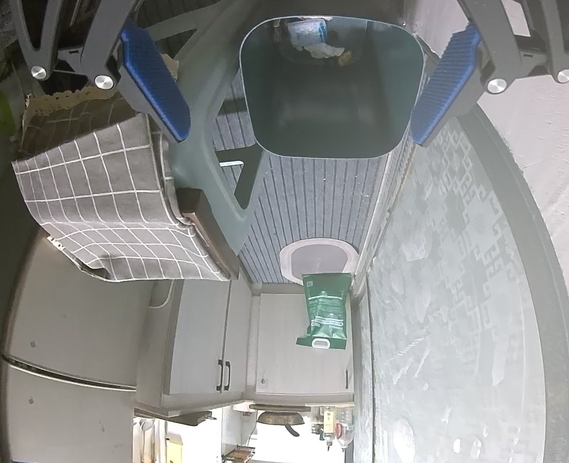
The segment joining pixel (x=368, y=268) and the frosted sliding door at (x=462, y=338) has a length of 77 centimetres.
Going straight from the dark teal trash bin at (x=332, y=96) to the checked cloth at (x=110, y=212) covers 42 centimetres.
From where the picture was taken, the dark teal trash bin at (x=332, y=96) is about 47 centimetres away.
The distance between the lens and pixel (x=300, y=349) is 143 centimetres.
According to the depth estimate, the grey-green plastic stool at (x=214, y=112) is 29 centimetres from the camera.
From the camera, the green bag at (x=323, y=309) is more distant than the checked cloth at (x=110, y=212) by 117 centimetres.
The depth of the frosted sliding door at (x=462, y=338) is 34 centimetres.
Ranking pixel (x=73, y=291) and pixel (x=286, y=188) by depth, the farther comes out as pixel (x=286, y=188).
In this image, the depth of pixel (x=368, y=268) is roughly 110 centimetres.
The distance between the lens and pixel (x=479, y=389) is 26 centimetres.
